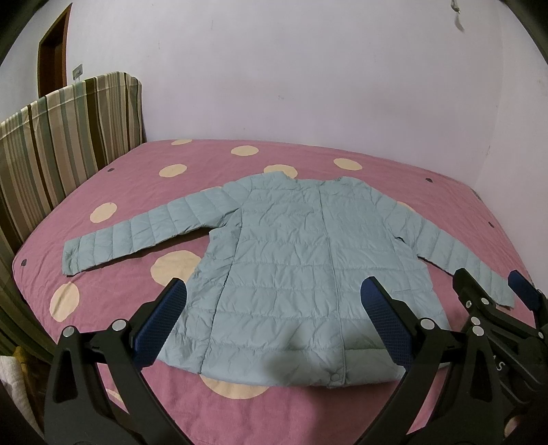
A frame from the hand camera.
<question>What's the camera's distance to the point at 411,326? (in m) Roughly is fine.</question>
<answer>That's 0.06 m.</answer>
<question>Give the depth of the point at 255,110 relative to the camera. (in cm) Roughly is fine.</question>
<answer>Its depth is about 88 cm.</answer>
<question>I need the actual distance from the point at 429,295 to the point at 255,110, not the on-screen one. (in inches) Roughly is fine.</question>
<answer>I get 37 in.</answer>
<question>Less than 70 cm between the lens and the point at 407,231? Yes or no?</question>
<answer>Yes</answer>
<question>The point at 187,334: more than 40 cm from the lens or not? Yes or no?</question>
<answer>No</answer>
